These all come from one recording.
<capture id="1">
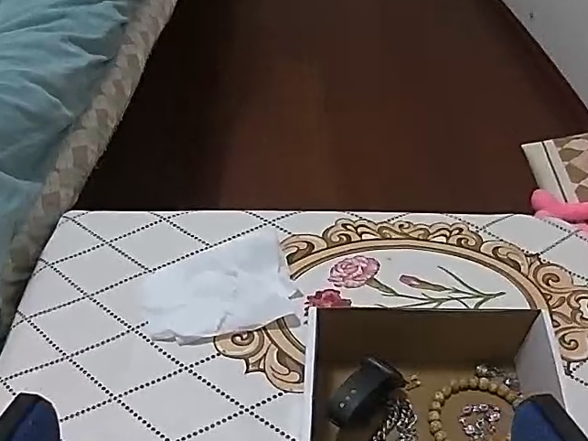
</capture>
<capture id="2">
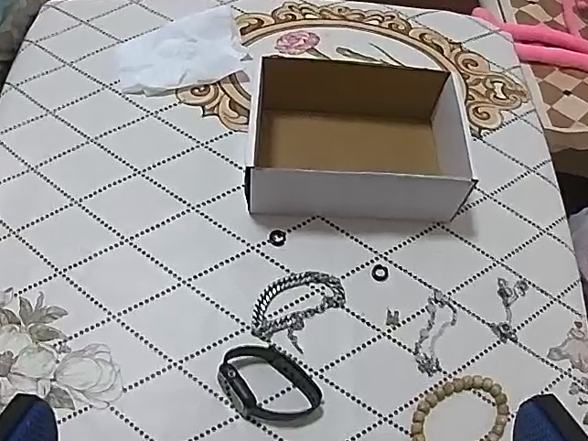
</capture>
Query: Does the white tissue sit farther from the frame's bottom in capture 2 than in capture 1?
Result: yes
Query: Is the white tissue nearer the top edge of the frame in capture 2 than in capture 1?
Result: yes
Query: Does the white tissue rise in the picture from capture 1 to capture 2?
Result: yes
